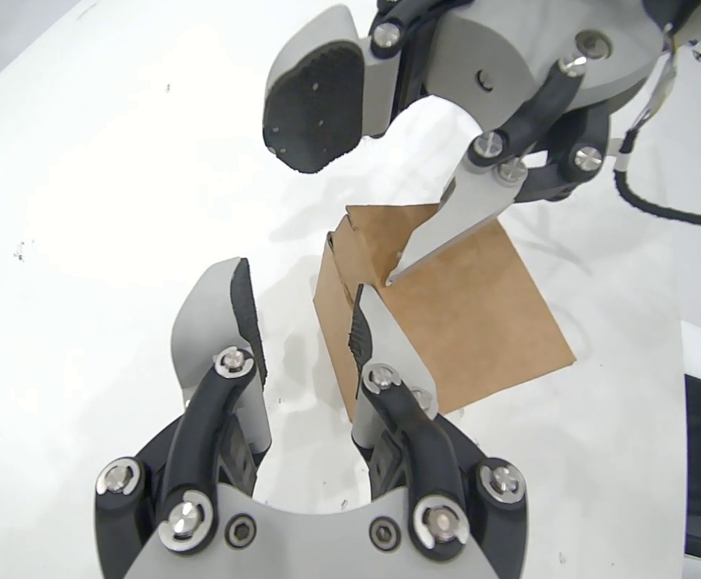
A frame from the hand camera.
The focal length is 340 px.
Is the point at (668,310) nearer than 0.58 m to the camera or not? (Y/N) Y.
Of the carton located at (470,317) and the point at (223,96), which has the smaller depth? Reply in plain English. Between the carton located at (470,317) and the point at (223,96), the one that comes first in depth is the carton located at (470,317).
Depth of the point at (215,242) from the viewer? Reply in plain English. Looking through the camera, the point at (215,242) is about 0.222 m away.
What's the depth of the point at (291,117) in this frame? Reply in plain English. The point at (291,117) appears at a camera distance of 0.114 m.
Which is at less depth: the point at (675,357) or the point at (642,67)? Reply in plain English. Out of the point at (675,357) and the point at (642,67), closest to the camera is the point at (642,67).
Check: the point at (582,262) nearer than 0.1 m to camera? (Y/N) N.
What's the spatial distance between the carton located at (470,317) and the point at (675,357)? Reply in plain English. A straight line from the carton located at (470,317) to the point at (675,357) would be 0.235 m long.
